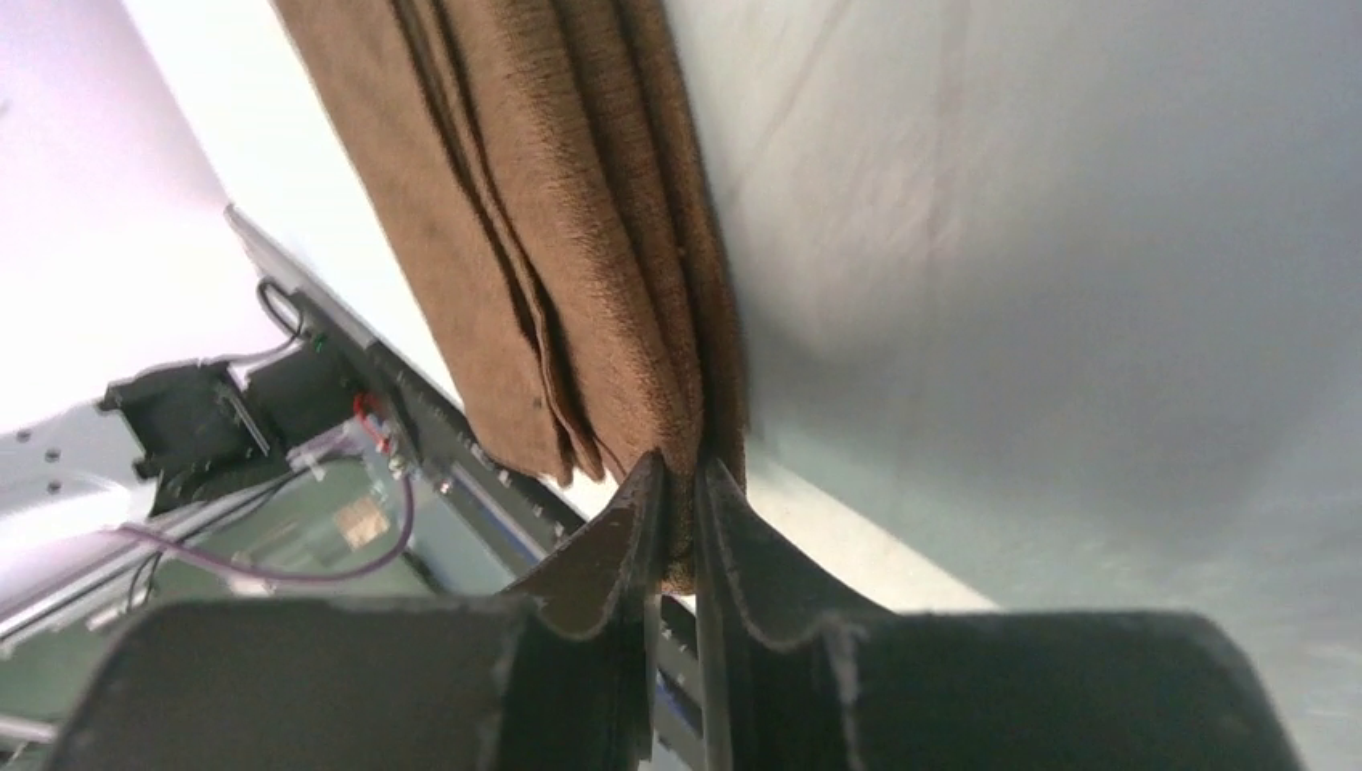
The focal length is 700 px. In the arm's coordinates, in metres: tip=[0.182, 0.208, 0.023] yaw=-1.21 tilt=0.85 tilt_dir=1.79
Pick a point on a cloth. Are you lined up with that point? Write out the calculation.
Cloth: at (508, 108)
Where the gripper would land if it went straight down: (727, 430)
Error right in the picture ≈ -0.040 m
Error up in the picture ≈ 0.066 m
Picture right, in the arm's axes = (cos(yaw), sin(yaw)) = (cos(-1.21), sin(-1.21)) = (0.353, -0.936)
Picture up, in the arm's axes = (-sin(yaw), cos(yaw)) = (0.936, 0.353)
Move = error right * picture right + error up * picture up = -0.040 * (0.353, -0.936) + 0.066 * (0.936, 0.353) = (0.048, 0.061) m
Goal = tip + move = (0.182, 0.208) + (0.048, 0.061) = (0.230, 0.269) m
Distance to move = sqrt(0.048^2 + 0.061^2) = 0.078 m
Lined up (within 0.02 m)? 0.078 >= 0.02, so no
